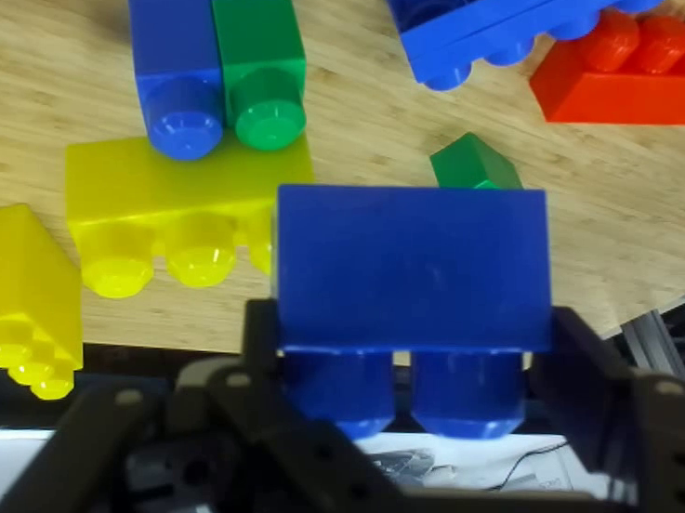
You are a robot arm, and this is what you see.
After a 90-degree clockwise rotation of the image, is the green brick at pixel (260, 47) positioned below or above the solid blue block at pixel (409, 264)? Answer: Above
Does nudging the green brick at pixel (260, 47) on its right side, as the camera sees it, move it closer or farther, relative to the solid blue block at pixel (409, 264)? Answer: Farther
